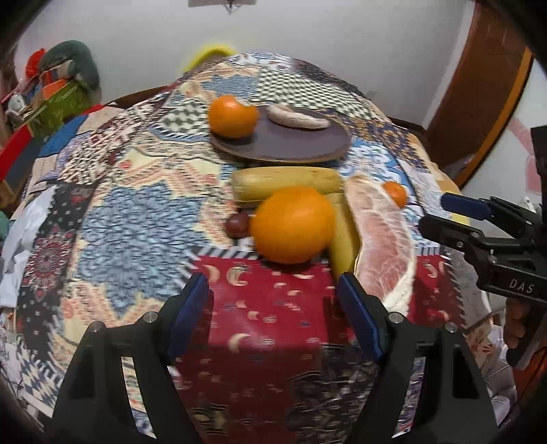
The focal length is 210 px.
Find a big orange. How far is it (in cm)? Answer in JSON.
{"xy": [292, 223], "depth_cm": 13.5}
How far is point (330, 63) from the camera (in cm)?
118.3
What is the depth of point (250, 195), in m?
0.18
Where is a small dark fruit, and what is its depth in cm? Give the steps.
Position in the image: (237, 223)
Edges: (237, 239), (238, 213)
Apparent span = sqrt((238 - 237)^2 + (239 - 213)^2) = 26 px
Physical span ≈ 2.2 cm
Distance from the camera = focal length * physical span / apparent span = 210 * 2.2 / 26 = 17.8 cm
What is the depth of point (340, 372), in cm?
10.2
